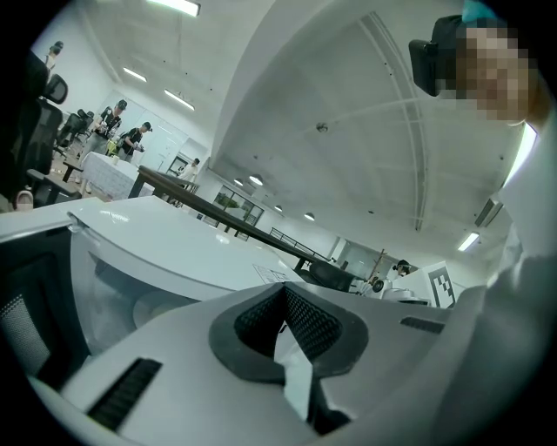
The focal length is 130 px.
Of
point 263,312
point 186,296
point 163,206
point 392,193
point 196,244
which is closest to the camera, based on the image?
point 263,312

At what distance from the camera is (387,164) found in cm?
224.4

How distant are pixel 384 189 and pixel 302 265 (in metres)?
3.240

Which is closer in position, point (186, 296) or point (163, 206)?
point (186, 296)

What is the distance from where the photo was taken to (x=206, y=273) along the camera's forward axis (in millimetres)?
144

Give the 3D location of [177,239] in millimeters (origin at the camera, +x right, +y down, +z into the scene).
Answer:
(-159, 28, 172)

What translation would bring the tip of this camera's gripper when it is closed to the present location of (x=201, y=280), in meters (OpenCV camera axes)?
(-0.095, 0.013, 0.016)

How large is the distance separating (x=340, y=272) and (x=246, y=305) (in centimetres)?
85.8

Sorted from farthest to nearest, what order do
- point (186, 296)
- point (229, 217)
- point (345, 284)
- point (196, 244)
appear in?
point (229, 217) > point (345, 284) > point (196, 244) > point (186, 296)

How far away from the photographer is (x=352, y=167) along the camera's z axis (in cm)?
291.7

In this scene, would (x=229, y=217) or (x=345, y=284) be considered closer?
(x=345, y=284)

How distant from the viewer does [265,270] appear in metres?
0.264

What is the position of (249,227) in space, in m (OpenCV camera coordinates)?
(-0.248, 0.053, 1.031)

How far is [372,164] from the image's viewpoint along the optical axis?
249.6cm

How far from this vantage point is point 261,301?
8.1 centimetres

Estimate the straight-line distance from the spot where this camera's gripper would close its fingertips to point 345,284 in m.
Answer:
0.735

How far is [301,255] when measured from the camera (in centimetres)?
133.6

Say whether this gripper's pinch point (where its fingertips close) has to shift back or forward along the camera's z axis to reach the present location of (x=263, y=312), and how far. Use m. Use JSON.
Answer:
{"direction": "back", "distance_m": 0.028}

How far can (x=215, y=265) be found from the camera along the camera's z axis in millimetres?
175

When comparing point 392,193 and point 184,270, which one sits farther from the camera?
point 392,193

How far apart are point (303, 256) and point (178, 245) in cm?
128.8

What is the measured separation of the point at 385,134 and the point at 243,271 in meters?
2.945

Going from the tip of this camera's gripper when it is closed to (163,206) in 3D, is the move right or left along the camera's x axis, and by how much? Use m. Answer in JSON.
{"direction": "left", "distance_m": 0.291}

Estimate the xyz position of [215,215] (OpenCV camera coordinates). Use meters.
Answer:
(-0.439, -0.037, 0.836)

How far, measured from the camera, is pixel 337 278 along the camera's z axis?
2.419ft

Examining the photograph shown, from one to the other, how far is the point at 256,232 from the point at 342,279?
2.370 ft

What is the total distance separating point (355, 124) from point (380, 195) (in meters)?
2.250
